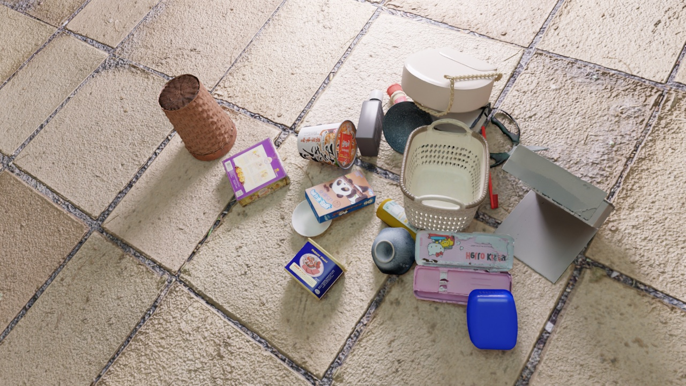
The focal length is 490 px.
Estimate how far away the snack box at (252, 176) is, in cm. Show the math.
Opposite edges: (230, 184), (280, 159)
Actual size ≈ 14.8 cm
Size in the image = √((280 − 230)² + (184 − 159)²) = 56 px
Depth = focal length × actual size / size in the image = 490 × 14.8 / 56 = 129.5 cm
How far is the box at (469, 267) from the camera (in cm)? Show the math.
Opposite edges: (415, 267), (512, 267)
Actual size ≈ 20.4 cm
Size in the image = 512 − 415 = 97 px
Depth = focal length × actual size / size in the image = 490 × 20.4 / 97 = 103.1 cm
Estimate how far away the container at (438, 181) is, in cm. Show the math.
Opposite edges: (446, 118), (446, 231)
Actual size ≈ 24.8 cm
Size in the image = 231 − 118 = 113 px
Depth = focal length × actual size / size in the image = 490 × 24.8 / 113 = 107.5 cm
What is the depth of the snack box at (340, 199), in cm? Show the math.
Opposite edges: (310, 207), (369, 185)
Actual size ≈ 15.2 cm
Size in the image = √((369 − 310)² + (207 − 185)²) = 63 px
Depth = focal length × actual size / size in the image = 490 × 15.2 / 63 = 118.2 cm
